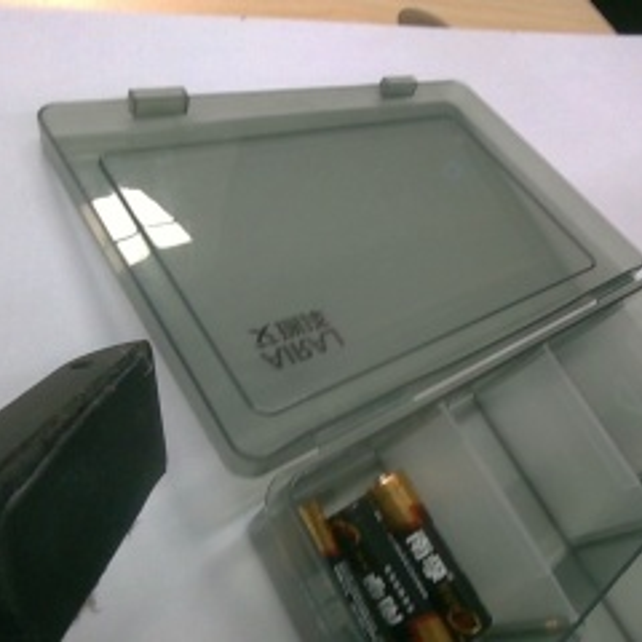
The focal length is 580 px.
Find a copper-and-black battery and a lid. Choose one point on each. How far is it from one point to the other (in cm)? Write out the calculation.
Copper-and-black battery: pixel (383, 568), depth ≈ 15.3 cm
Lid: pixel (343, 234), depth ≈ 22.2 cm
Gap in the image plane ≈ 10.0 cm
Depth gap = 22.2 - 15.3 = 6.9 cm
Total distance = √(gap in the image plane² + depth gap²) = √(10.0² + 6.9²) = 12.1 cm
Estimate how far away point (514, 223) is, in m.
0.276
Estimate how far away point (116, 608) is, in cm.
13.4
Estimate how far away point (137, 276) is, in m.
0.176
